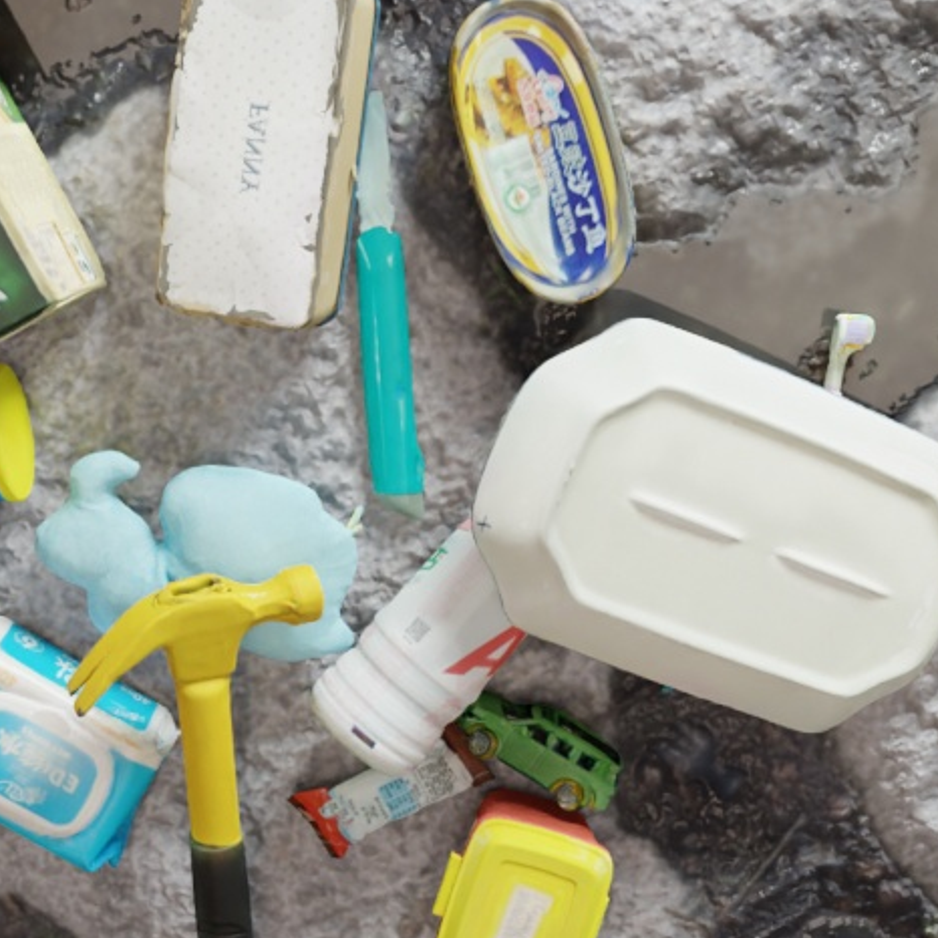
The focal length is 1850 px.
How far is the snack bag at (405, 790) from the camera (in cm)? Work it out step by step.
Edge pixels: (313, 827), (468, 747)
Actual size across the line of sight ≈ 9.3 cm
Apparent size = √((468 - 313)² + (827 - 747)²) = 174 px
Distance from the camera = focal length × actual size / apparent size = 1850 × 9.3 / 174 = 98.9 cm
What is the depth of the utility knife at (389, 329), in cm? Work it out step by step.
Edge pixels: (370, 89), (408, 516)
Actual size across the line of sight ≈ 21.4 cm
Apparent size = √((408 - 370)² + (516 - 89)²) = 429 px
Distance from the camera = focal length × actual size / apparent size = 1850 × 21.4 / 429 = 92.3 cm
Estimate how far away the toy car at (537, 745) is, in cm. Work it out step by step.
Edge pixels: (470, 705), (615, 792)
Actual size across the line of sight ≈ 8.8 cm
Apparent size = √((615 - 470)² + (792 - 705)²) = 169 px
Distance from the camera = focal length × actual size / apparent size = 1850 × 8.8 / 169 = 96.3 cm
